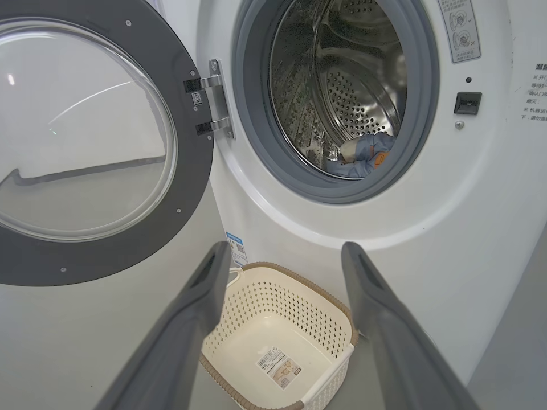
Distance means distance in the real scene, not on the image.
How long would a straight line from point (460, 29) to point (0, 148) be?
52.9 cm
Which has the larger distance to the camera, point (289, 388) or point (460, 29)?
Point (289, 388)
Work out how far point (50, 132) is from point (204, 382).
47.2 cm
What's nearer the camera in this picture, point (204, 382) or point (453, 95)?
Point (453, 95)
